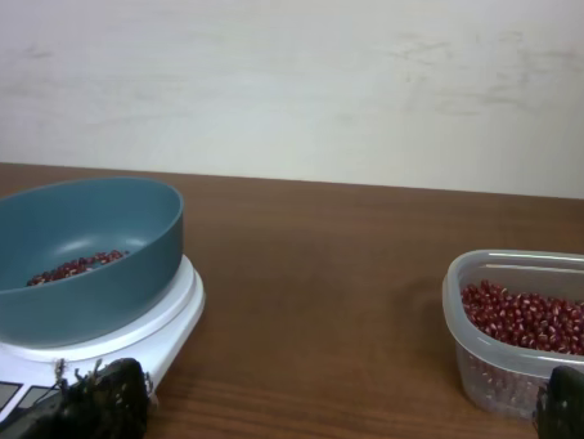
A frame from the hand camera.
1. Where in the image can you see the bowl?
(57, 303)
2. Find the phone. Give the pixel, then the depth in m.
No phone in view, so I can't say.
3. Tell me whether the jaws would still fall short of the tub at (506, 373) once pushed 0.06m along their axis.
yes
4. Can you see a scale?
yes
